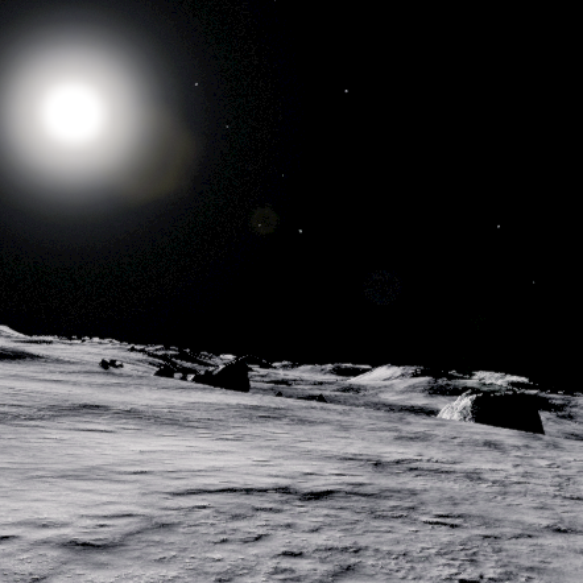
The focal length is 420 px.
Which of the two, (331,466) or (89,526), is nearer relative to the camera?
(89,526)

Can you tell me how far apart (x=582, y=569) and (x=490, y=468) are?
15060mm

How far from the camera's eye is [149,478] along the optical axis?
558 inches

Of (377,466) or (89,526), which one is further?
(377,466)

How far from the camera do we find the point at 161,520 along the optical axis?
10234mm

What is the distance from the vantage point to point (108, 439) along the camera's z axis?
2076 centimetres

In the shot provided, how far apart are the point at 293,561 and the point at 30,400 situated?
29.9 meters

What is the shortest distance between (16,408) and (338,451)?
1978 cm

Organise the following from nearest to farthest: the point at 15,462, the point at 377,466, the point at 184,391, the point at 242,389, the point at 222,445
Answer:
the point at 15,462, the point at 377,466, the point at 222,445, the point at 184,391, the point at 242,389

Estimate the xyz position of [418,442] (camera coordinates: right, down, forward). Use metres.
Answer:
(9.94, 11.52, 33.27)

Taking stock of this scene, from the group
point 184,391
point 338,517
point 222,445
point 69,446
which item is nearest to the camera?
point 338,517

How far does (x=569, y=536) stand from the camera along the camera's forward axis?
1236 cm

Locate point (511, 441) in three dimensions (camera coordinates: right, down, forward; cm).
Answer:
(2103, 1413, 4055)

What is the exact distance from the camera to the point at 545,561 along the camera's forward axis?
10037mm

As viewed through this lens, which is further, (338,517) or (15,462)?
(15,462)

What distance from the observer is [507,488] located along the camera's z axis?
61.0 feet

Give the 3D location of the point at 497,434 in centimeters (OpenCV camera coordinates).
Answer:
(2200, 1502, 4511)

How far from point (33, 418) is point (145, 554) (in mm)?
20179

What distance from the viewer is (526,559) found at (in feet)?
32.8

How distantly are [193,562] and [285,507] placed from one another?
15.2ft

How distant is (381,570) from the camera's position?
28.1ft

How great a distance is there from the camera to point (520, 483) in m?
20.2

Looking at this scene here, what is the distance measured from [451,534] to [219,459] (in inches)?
392
